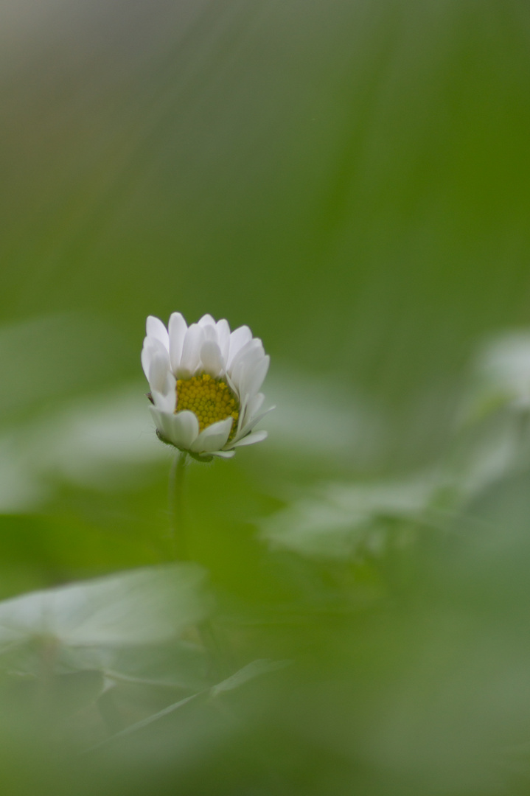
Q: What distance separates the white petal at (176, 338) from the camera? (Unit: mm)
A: ~92 millimeters
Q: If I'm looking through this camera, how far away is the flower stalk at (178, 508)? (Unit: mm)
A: ~93 millimeters
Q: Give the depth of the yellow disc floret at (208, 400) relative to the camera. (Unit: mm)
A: ~93 millimeters
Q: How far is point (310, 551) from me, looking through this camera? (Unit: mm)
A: ~99 millimeters
